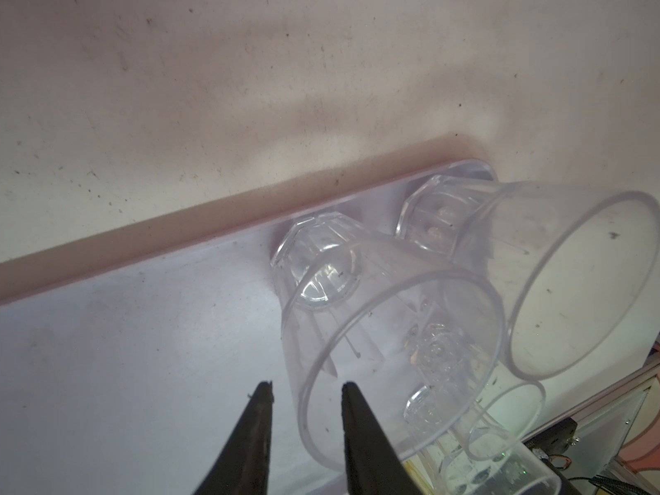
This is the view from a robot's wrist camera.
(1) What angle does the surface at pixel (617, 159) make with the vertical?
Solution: 90°
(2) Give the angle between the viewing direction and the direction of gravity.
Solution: 33°
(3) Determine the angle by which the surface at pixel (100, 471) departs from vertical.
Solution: 89°
